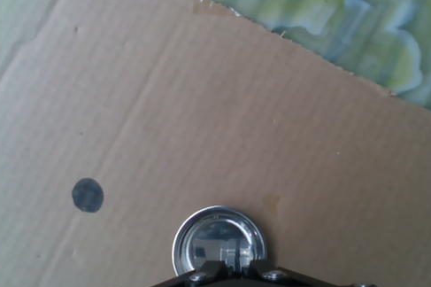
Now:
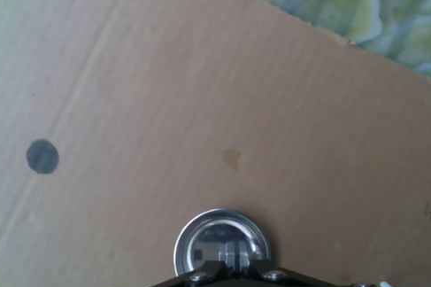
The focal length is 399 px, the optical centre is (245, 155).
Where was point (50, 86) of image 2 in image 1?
[97, 127]
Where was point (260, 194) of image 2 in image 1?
[298, 239]
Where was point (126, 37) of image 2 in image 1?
[173, 82]
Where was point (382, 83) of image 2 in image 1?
[421, 134]
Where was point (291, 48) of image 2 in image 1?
[333, 97]
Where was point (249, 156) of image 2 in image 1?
[287, 201]
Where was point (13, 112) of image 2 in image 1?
[61, 151]
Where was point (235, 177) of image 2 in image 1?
[274, 222]
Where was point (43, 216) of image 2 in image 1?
[86, 253]
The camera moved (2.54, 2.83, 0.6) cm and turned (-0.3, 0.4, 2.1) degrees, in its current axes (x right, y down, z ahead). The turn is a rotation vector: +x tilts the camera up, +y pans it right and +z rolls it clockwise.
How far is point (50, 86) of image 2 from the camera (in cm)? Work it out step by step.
In image 1: (97, 127)
Lens distortion: small
Without the rotation = (97, 127) rotated by (0.3, -0.4, -2.1) degrees = (93, 130)
Disparity in y = 130 - 86 = 44 px
Pixels from centre = 130 - 155 = -25 px
Depth = (focal length × move down - pixels from centre × move ahead) / disparity = (399 × 2.83 - (-25) × 0.6) / 44 = (1129.17 - (-15)) / 44 = 1144.17 / 44 = 26.0 cm
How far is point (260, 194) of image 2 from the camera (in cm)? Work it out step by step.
In image 1: (298, 239)
Lens distortion: small
Without the rotation = (298, 239) rotated by (0.3, -0.4, -2.1) degrees = (298, 235)
Disparity in y = 235 - 194 = 41 px
Pixels from centre = 235 - 155 = 80 px
Depth = (focal length × move down - pixels from centre × move ahead) / disparity = (399 × 2.83 - 80 × 0.6) / 41 = (1129.17 - 48) / 41 = 1081.17 / 41 = 26.4 cm
